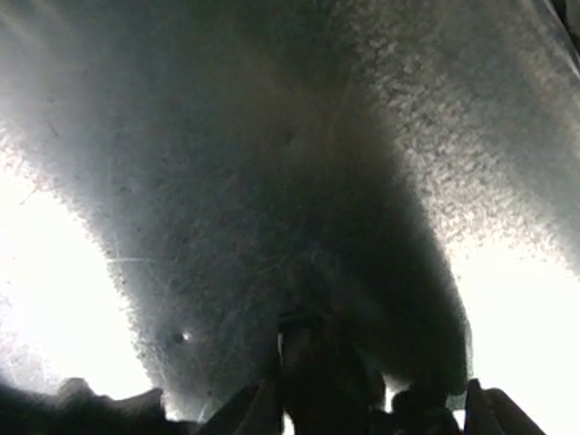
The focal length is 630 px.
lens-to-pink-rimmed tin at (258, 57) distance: 3.4 inches
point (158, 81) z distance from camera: 3.5 inches
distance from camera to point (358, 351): 3.8 inches
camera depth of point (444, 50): 3.3 inches
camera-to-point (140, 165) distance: 3.6 inches
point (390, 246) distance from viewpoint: 3.7 inches
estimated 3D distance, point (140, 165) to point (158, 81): 0.5 inches
